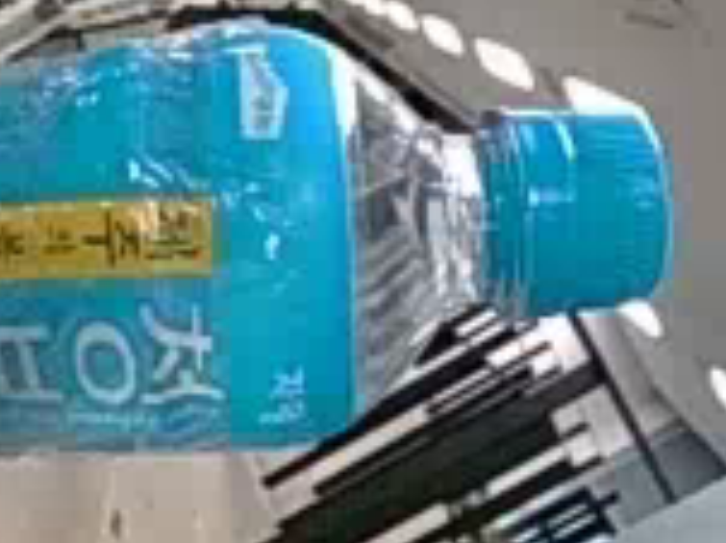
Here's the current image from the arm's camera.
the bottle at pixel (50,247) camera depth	11.8cm
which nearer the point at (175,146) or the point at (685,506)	The point at (175,146)
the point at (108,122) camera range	12.3cm
